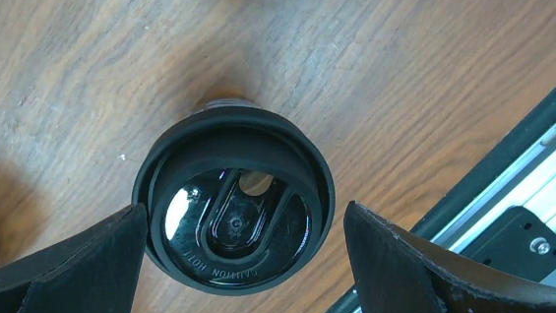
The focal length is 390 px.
> What's the distance from my viewpoint to the black lid near (236,210), in cm?
around 15.9 cm
> My fingers vs the black lid near (236,210): how far apart, left to right, in cm?
left by 0.4 cm
